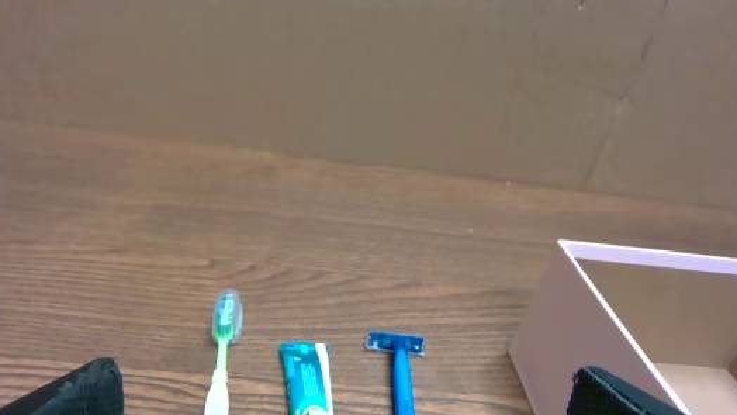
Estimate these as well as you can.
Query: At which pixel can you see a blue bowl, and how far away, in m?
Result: No blue bowl visible
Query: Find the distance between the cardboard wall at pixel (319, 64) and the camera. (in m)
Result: Approx. 0.552 m
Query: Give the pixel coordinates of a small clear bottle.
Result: Can't see any small clear bottle
